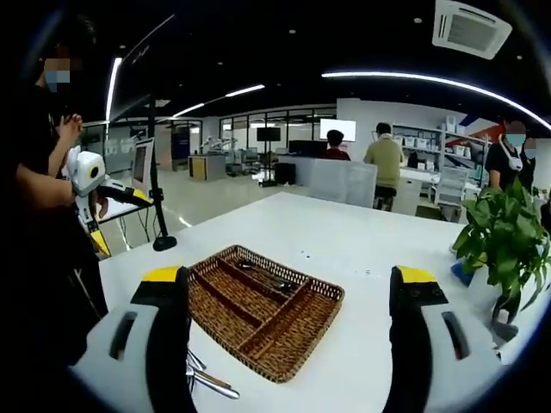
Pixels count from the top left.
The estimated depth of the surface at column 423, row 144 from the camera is 354.5 cm.
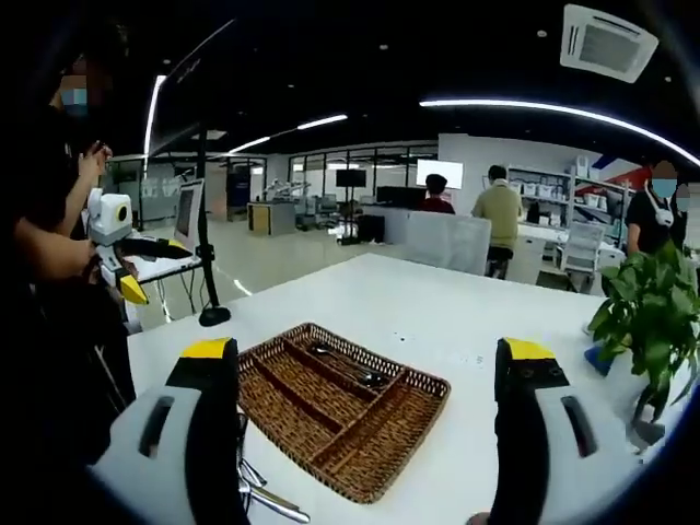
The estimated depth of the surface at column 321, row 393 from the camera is 34.9 cm.
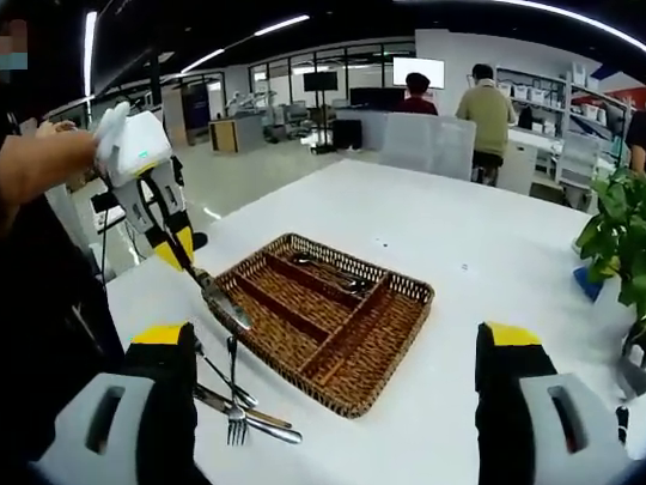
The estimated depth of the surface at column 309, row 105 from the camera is 547.4 cm.
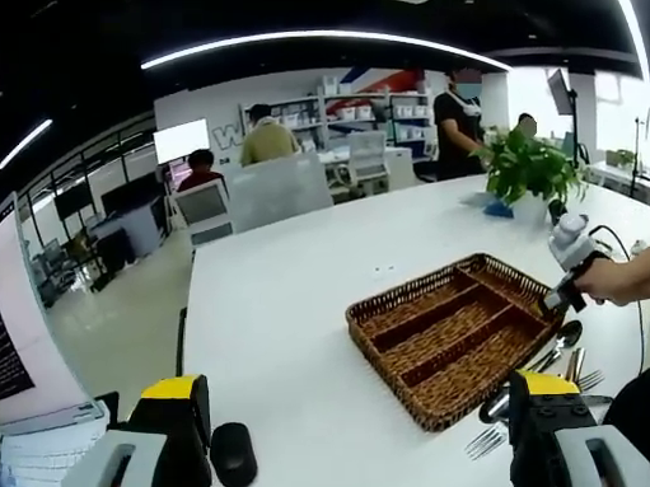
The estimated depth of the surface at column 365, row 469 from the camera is 22.3 cm.
